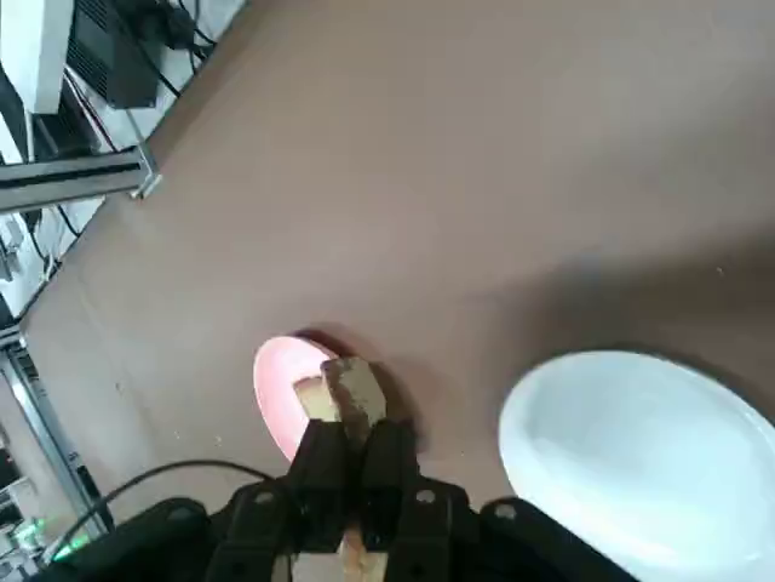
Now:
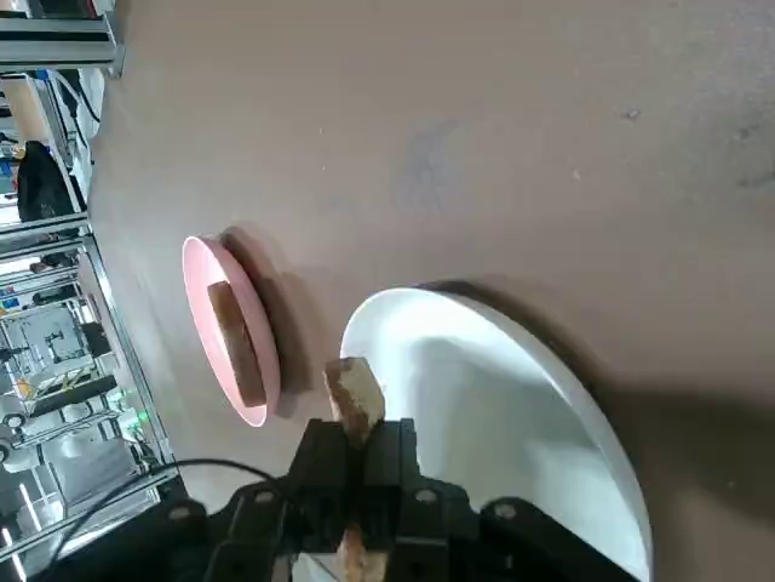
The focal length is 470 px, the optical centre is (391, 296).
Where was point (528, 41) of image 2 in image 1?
[682, 197]
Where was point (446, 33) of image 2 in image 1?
[609, 188]
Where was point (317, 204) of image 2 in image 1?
[454, 298]
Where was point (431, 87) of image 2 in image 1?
[594, 219]
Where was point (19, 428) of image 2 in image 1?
out of view
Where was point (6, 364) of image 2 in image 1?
out of view
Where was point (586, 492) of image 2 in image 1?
[753, 466]
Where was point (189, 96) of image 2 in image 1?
[268, 216]
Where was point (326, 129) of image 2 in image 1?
[472, 244]
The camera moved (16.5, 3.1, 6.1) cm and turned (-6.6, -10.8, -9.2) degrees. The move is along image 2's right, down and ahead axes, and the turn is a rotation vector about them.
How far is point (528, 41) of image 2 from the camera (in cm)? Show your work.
In image 1: (682, 197)
Lens distortion: small
Without the rotation = (682, 197) rotated by (6.6, 10.8, 9.2) degrees = (854, 184)
Disparity in x = 854 - 528 = 326 px
Pixels from centre = 854 - 391 = 463 px
Depth = (focal length · move right - pixels from centre · move ahead) / disparity = (470 · 16.5 - 463 · 6.1) / 326 = (7755 - 2824.3) / 326 = 4930.7 / 326 = 15.1 cm
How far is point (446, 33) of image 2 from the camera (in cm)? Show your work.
In image 1: (609, 188)
Lens distortion: small
Without the rotation = (609, 188) rotated by (6.6, 10.8, 9.2) degrees = (760, 162)
Disparity in x = 760 - 446 = 314 px
Pixels from centre = 760 - 391 = 369 px
Depth = (focal length · move right - pixels from centre · move ahead) / disparity = (470 · 16.5 - 369 · 6.1) / 314 = (7755 - 2250.9) / 314 = 5504.1 / 314 = 17.5 cm
